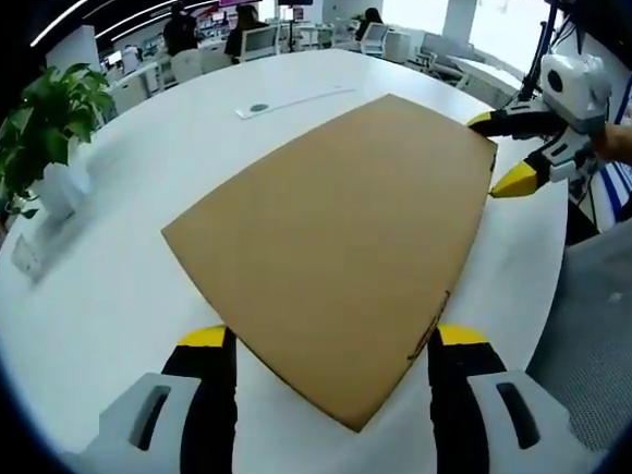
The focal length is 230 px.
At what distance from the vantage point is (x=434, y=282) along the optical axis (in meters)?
0.100

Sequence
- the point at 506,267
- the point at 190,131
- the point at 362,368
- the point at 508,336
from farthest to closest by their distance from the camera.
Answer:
the point at 190,131 → the point at 506,267 → the point at 508,336 → the point at 362,368

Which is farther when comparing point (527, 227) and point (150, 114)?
point (150, 114)

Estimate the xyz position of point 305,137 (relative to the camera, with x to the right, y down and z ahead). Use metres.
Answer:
(-0.009, -0.076, 0.165)

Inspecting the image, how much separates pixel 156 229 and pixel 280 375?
25.4cm

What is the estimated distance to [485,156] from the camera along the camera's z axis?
17.1cm

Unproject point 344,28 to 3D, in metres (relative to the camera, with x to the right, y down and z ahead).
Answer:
(0.386, -3.356, 2.566)

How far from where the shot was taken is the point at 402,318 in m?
0.091

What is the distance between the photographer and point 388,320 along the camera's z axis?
91 millimetres

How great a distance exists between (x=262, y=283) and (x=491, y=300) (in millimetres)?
224

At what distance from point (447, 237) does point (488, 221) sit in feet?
0.638

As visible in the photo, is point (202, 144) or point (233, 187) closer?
point (233, 187)

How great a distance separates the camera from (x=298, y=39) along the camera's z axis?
3198 millimetres

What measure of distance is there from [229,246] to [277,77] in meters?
0.639

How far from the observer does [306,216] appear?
122 mm

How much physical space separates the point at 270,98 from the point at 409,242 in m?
0.479

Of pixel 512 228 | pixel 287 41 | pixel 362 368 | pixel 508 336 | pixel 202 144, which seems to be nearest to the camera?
pixel 362 368

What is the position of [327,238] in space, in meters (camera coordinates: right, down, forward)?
(0.006, 0.001, 0.115)

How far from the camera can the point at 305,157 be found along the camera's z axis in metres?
0.151

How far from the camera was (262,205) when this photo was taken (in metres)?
0.126

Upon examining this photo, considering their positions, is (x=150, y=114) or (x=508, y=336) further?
(x=150, y=114)

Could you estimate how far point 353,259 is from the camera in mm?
108

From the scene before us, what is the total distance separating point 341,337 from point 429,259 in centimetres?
5.9
